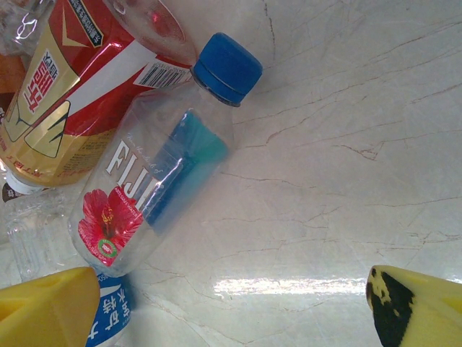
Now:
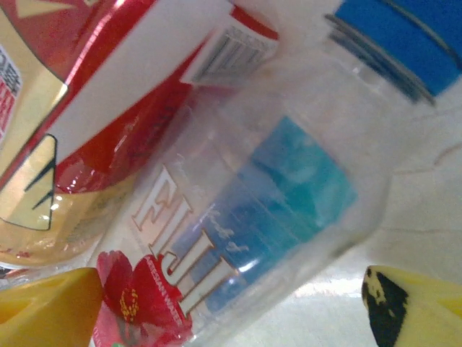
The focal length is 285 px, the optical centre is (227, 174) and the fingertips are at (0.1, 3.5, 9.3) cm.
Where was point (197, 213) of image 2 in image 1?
[140, 159]
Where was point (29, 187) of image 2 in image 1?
[50, 128]
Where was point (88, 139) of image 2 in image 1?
[86, 105]
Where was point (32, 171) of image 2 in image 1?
[54, 119]
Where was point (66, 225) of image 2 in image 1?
[65, 156]
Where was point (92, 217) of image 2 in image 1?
[81, 154]
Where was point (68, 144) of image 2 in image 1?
[76, 106]
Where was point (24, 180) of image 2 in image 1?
[48, 123]
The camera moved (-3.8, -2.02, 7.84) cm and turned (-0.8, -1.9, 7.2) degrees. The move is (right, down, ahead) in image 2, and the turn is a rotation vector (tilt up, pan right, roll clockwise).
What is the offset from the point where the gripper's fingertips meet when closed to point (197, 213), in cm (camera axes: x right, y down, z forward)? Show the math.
Same point in image 1: (140, 159)
Lens distortion: small
With the camera's turn undone = (140, 159) rotated by (0.8, 1.9, -7.2) degrees = (149, 166)
Shift in x = 149 - 197 = -48 px
Pixels from centre = 149 - 227 = -78 px
Depth = (focal length · move right - pixels from centre · move ahead) / shift = (285 · (-3.8) - (-78) · 7.84) / (-48) = (-1083 - (-611.52)) / (-48) = -471.48 / (-48) = 9.8 cm
Right of the camera = (x - centre x) · depth / focal length = (197 - 227) · 9.8 / 285 = -1.0 cm
Down from the camera = (y - centre y) · depth / focal length = (213 - 174) · 9.8 / 285 = 1.3 cm
From the fingertips = (right, down, depth) - fingertips = (-1.0, 1.3, 9.8) - (0.1, 3.5, 9.3) = (-1.1, -2.2, 0.5) cm
Would the fingertips close on that exact spot? maybe
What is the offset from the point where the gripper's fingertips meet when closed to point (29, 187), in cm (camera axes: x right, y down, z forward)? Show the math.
Same point in image 1: (50, 128)
Lens distortion: small
With the camera's turn undone = (50, 128) rotated by (0.8, 1.9, -7.2) degrees = (58, 146)
Shift in y = 146 - 187 = -41 px
Pixels from centre = 146 - 174 = -28 px
Depth = (focal length · move down - pixels from centre · move ahead) / shift = (285 · (-2.02) - (-28) · 7.84) / (-41) = (-575.7 - (-219.52)) / (-41) = -356.18 / (-41) = 8.7 cm
Right of the camera = (x - centre x) · depth / focal length = (29 - 227) · 8.7 / 285 = -6.0 cm
Down from the camera = (y - centre y) · depth / focal length = (187 - 174) · 8.7 / 285 = 0.4 cm
From the fingertips = (right, down, depth) - fingertips = (-6.0, 0.4, 8.7) - (0.1, 3.5, 9.3) = (-6.1, -3.1, -0.6) cm
Would the fingertips close on that exact spot? no
